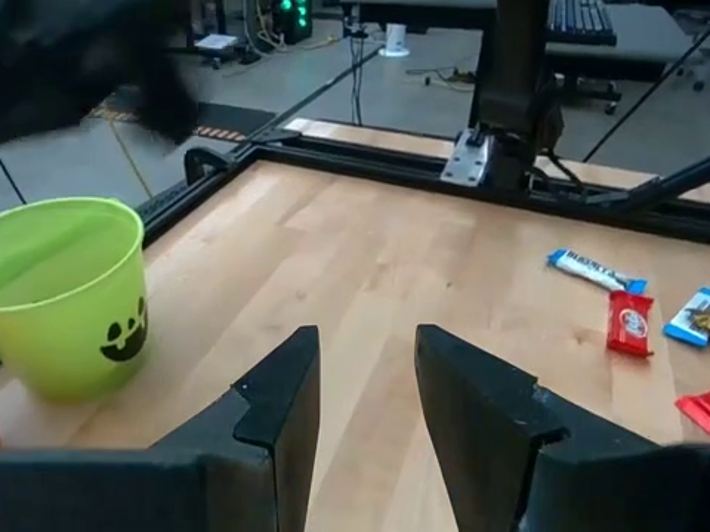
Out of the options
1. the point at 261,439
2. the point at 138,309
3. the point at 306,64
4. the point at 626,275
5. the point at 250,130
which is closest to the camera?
the point at 261,439

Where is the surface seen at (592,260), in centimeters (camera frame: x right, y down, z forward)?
(25.6, -0.6, 53.7)

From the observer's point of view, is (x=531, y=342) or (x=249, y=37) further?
(x=249, y=37)

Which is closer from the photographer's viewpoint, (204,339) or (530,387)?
(530,387)

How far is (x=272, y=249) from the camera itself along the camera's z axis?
55.1 cm

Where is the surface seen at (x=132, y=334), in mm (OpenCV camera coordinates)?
(-179, 55, 371)

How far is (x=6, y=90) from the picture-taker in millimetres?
176

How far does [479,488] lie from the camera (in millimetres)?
75

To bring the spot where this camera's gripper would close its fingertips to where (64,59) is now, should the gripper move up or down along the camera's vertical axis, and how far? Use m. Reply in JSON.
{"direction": "up", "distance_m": 0.101}

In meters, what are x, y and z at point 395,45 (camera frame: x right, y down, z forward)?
(0.406, -2.260, 4.945)

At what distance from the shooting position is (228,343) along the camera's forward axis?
42.9 centimetres

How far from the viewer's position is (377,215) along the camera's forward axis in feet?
2.033

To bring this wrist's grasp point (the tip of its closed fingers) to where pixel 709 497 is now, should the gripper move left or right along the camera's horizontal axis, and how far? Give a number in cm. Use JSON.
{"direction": "right", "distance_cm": 2.4}

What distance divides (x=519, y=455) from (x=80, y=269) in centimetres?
44.4

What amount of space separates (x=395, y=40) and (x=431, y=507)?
5.353 m

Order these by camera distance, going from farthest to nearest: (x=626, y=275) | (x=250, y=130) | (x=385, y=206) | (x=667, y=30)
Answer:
(x=250, y=130) > (x=667, y=30) > (x=385, y=206) > (x=626, y=275)

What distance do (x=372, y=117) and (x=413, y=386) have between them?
314.1cm

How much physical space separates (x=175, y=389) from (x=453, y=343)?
345 mm

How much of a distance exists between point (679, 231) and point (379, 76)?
3887 millimetres

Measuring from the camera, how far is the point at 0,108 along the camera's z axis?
0.585ft

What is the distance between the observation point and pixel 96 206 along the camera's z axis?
0.398 metres

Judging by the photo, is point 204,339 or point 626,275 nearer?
point 204,339

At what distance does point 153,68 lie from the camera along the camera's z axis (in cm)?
18.6

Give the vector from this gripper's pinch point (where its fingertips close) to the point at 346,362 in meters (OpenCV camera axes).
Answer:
(-0.010, 0.064, 0.307)

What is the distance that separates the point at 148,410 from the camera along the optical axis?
36.7 cm

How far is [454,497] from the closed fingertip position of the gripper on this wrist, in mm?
36

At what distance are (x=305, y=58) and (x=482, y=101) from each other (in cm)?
434.4
